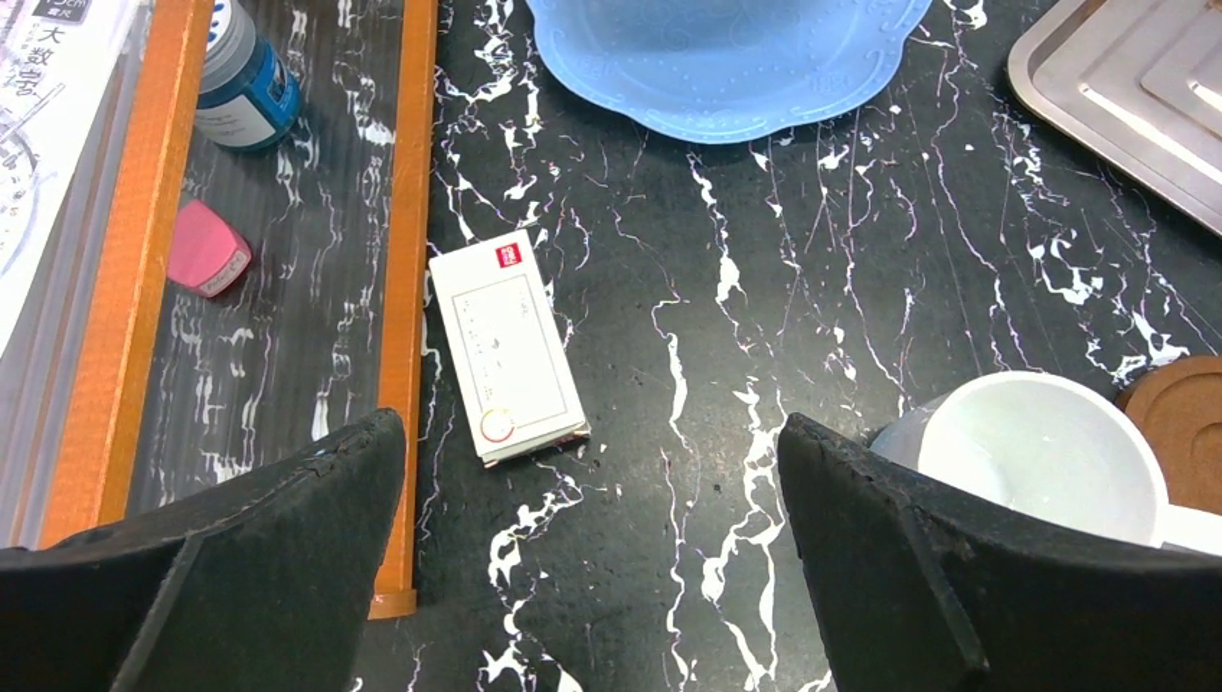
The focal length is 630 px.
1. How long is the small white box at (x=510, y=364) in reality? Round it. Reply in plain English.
In the real world, the longest dimension of the small white box at (x=510, y=364) is about 4 inches.
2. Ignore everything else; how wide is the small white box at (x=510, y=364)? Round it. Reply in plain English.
Measured across, the small white box at (x=510, y=364) comes to 2 inches.
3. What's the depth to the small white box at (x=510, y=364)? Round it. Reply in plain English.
In camera coordinates, the small white box at (x=510, y=364) has a depth of 12 inches.
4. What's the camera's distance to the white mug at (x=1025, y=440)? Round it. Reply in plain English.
The camera sees the white mug at (x=1025, y=440) at a depth of 10 inches.
